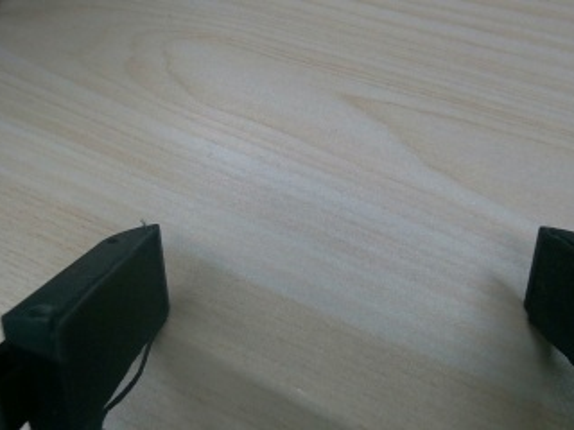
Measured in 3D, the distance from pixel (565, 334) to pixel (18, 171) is 15.0 centimeters.
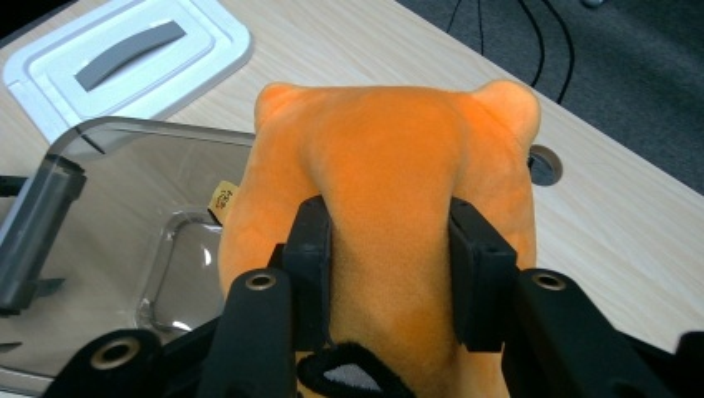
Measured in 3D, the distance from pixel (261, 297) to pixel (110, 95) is 42.2 centimeters.
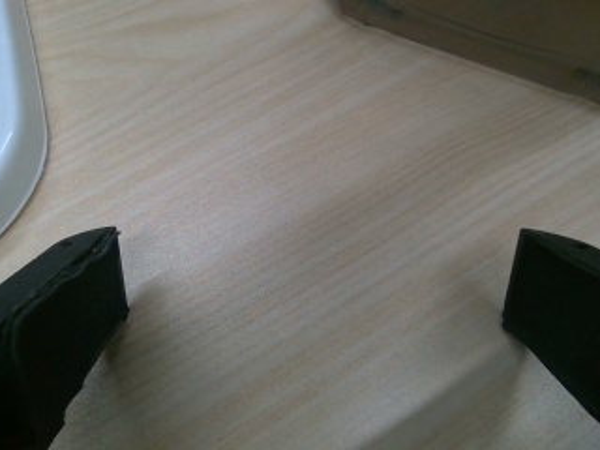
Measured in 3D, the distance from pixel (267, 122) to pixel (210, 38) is 4.3 centimeters.
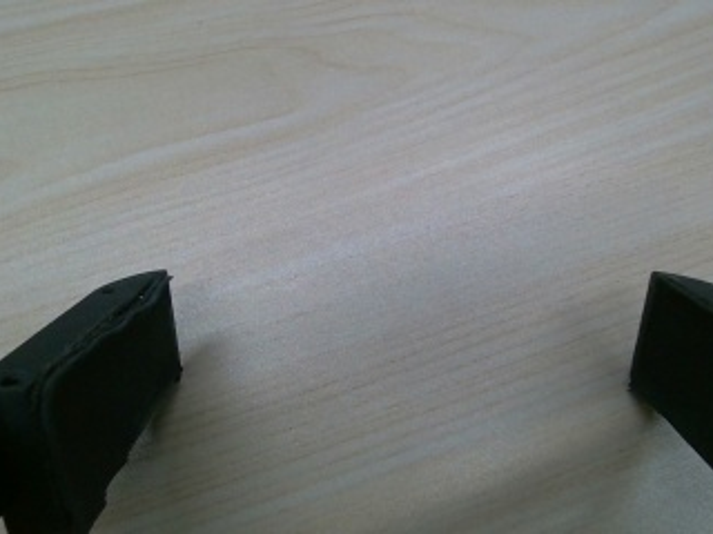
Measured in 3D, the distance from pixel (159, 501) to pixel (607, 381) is 9.2 centimeters.
